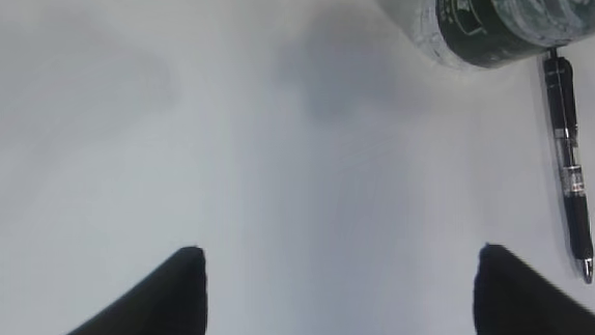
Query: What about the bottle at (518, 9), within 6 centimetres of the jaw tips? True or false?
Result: False
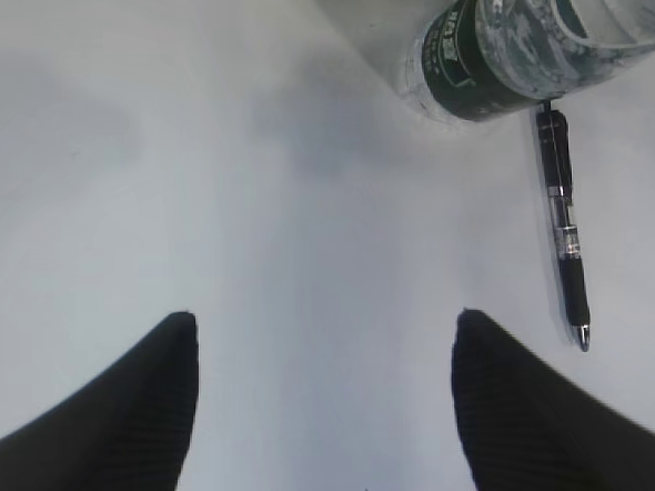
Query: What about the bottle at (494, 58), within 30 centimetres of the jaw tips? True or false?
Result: True
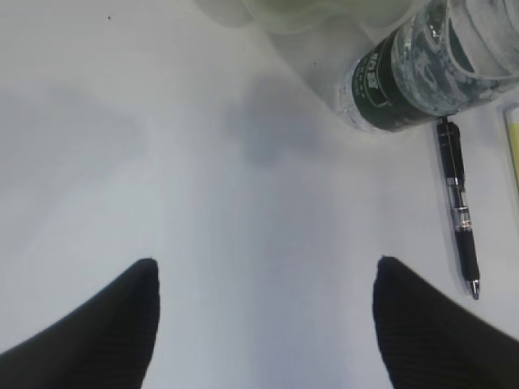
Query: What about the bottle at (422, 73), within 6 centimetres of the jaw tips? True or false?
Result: False
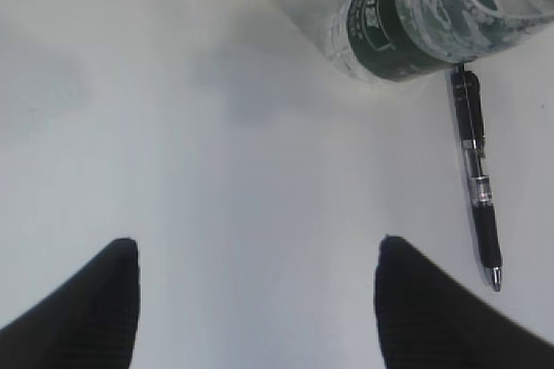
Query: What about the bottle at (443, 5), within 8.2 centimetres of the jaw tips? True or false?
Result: False
